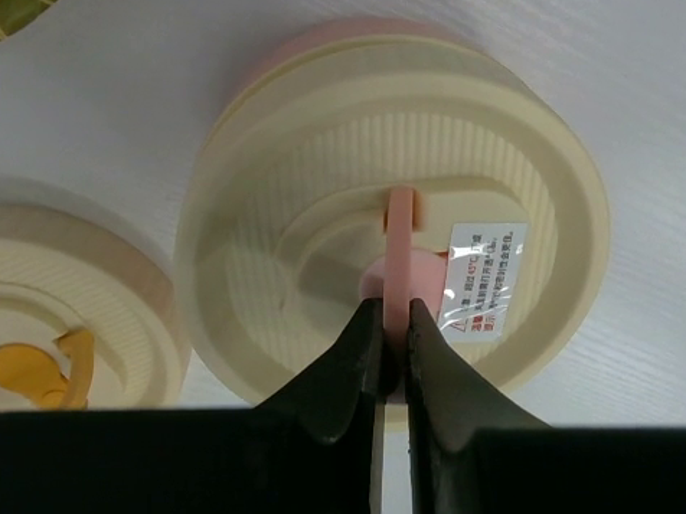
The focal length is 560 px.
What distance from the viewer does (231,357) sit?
6.29 inches

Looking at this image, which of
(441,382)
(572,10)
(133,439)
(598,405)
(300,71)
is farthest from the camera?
(598,405)

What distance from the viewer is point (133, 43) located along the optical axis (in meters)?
0.176

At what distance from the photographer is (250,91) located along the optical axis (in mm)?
140

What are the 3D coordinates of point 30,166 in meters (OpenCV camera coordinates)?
(-0.105, -0.031, 0.197)

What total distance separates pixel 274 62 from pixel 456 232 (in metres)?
0.081

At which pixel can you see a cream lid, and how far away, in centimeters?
[397, 180], 13.5 centimeters

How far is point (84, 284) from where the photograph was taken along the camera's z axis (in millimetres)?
206

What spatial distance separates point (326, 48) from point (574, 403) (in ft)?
0.741

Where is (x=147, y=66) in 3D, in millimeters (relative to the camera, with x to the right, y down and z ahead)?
(-61, -60, 180)

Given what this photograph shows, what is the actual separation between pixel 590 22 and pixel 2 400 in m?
0.258

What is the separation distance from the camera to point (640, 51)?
0.602 ft

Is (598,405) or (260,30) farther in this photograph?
(598,405)

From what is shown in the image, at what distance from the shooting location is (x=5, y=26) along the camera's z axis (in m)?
0.152

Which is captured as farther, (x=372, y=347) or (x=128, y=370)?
(x=128, y=370)

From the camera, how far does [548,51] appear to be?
7.18 inches

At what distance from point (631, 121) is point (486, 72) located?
0.104 metres

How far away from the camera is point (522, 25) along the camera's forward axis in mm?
178
